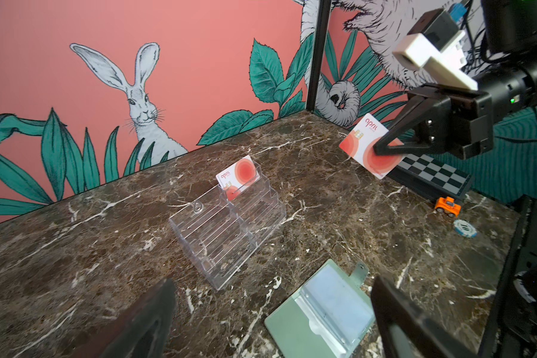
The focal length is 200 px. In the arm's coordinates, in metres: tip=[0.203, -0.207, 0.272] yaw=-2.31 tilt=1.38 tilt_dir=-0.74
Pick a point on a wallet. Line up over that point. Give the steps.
Wallet: pixel (288, 322)
Where the gripper would land: below the picture
Error right in the picture ~ 0.033 m
Error up in the picture ~ 0.068 m
Picture right, in the arm's axes = (cos(yaw), sin(yaw)) = (cos(-2.31), sin(-2.31)) = (-0.674, -0.739)
Picture up, in the arm's axes = (-sin(yaw), cos(yaw)) = (0.739, -0.674)
Move = error right * picture right + error up * picture up = 0.033 * (-0.674, -0.739) + 0.068 * (0.739, -0.674) = (0.028, -0.070) m
Target = tip + move = (0.203, -0.207) + (0.028, -0.070) = (0.231, -0.277) m
Length of the move = sqrt(0.028**2 + (-0.070)**2) = 0.075 m
Lined up before moving (within 0.02 m)? 0.075 >= 0.02, so no
